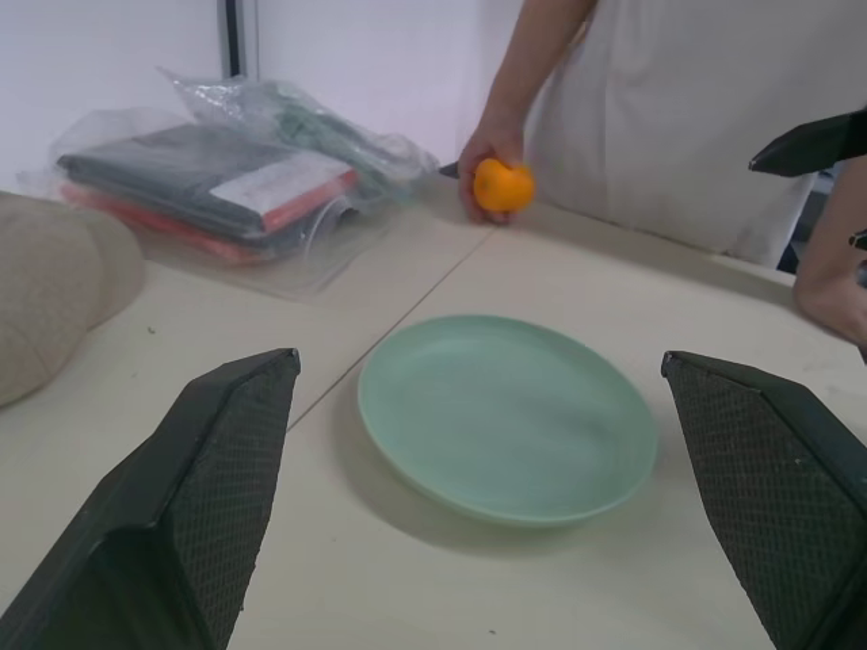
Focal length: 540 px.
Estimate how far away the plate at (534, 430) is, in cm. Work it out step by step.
Real size ≈ 19.1 cm
Opposite edges: (362, 373), (651, 469)
Size in the image = √((651 − 362)² + (469 − 373)²) = 305 px
Distance from the camera = focal length × real size ÷ size in the image = 540 × 19.1 ÷ 305 = 33.8 cm
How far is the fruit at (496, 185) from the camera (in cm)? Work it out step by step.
Real size ≈ 7.2 cm
Opposite edges: (475, 182), (532, 191)
Size in the image = √((532 − 475)² + (191 − 182)²) = 58 px
Distance from the camera = focal length × real size ÷ size in the image = 540 × 7.2 ÷ 58 = 67.0 cm
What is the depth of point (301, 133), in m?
0.688
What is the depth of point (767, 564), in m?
0.072
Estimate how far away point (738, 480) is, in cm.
7.9
